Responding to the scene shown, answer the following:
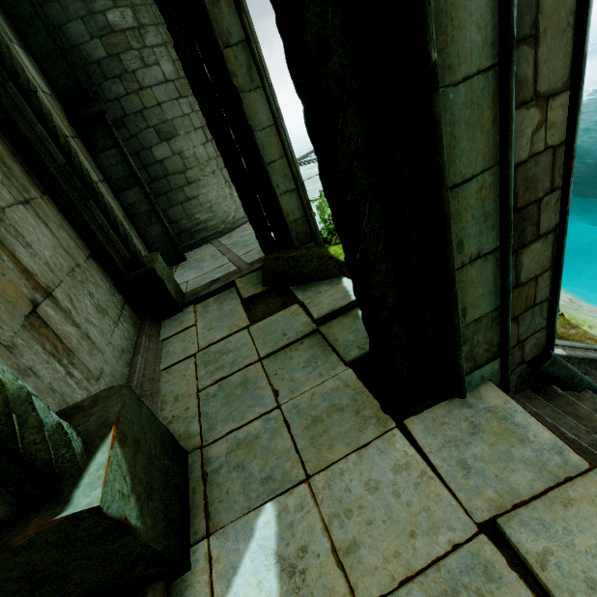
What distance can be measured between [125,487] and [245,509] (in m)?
0.91

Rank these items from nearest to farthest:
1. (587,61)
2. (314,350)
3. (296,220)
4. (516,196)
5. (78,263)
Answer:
(516,196), (314,350), (78,263), (296,220), (587,61)

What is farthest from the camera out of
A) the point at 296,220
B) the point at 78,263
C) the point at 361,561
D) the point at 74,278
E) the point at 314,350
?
the point at 296,220

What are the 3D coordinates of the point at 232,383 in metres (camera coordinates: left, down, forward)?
(0.75, 0.96, 3.50)

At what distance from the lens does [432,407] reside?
8.09 feet

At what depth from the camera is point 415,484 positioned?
203 centimetres

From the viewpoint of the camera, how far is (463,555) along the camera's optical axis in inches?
64.8

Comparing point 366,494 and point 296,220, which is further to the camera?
point 296,220

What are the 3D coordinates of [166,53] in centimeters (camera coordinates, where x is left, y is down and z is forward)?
(331, -615, 784)

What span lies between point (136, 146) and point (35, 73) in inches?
85.7

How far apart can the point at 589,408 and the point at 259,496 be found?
3.17 m

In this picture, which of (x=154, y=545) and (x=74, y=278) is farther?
(x=74, y=278)

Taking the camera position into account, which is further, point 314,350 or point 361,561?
point 314,350

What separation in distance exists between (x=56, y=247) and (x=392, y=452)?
4368 mm

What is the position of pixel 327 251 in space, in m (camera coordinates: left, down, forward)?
(-0.48, -0.76, 5.01)

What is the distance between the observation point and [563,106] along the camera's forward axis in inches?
70.0

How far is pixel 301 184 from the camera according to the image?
17.9 feet

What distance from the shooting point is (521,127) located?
174 cm

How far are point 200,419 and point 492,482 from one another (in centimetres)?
256

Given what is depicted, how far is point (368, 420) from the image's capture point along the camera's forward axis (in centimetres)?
253

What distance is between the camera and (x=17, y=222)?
3313mm

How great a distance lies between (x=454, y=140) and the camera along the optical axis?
1568 mm

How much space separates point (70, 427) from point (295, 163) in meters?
4.79
